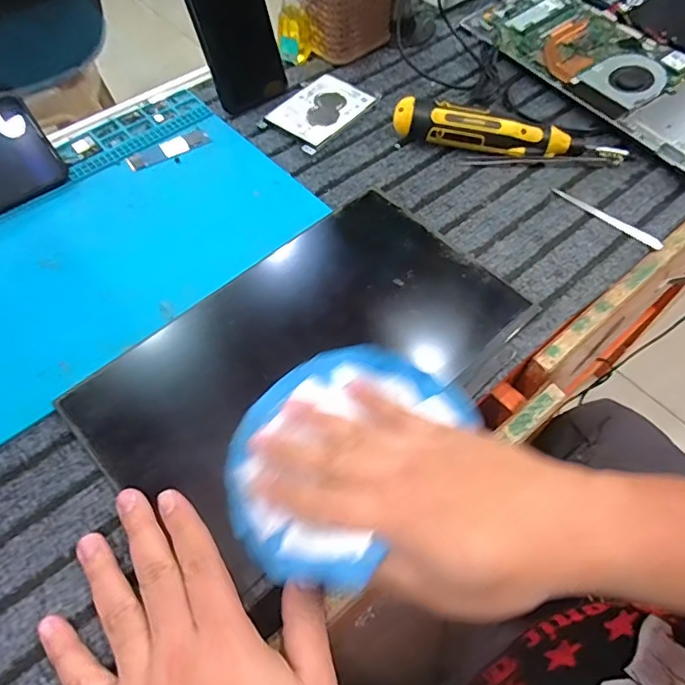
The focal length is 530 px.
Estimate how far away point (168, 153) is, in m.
0.492
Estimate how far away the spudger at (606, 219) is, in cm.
45.7
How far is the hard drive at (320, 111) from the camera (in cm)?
52.3
